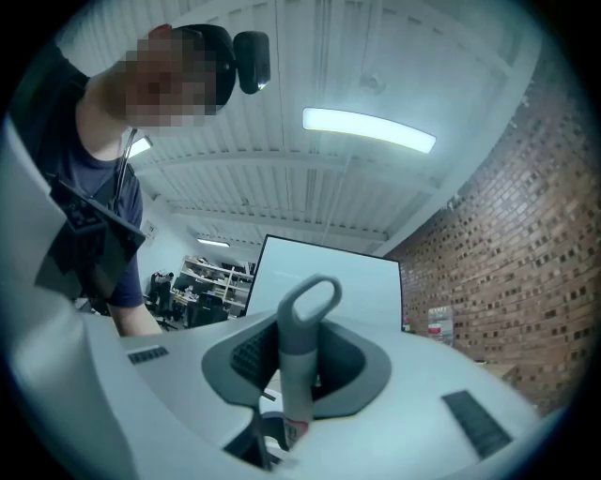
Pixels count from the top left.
Looking at this photo, is point column 216, row 202 or point column 387, row 267 farther from where the picture was taken?
Answer:
point column 216, row 202
How far from point column 316, row 223 is point column 220, row 257 in m? Just the number.
Answer:
3.81
Looking at this photo, what's the depth of point column 376, row 289 in m? Just the number.
Answer:
1.01
How far away from the viewer does point column 397, row 241 sit in m? Just the number.
Answer:
2.31
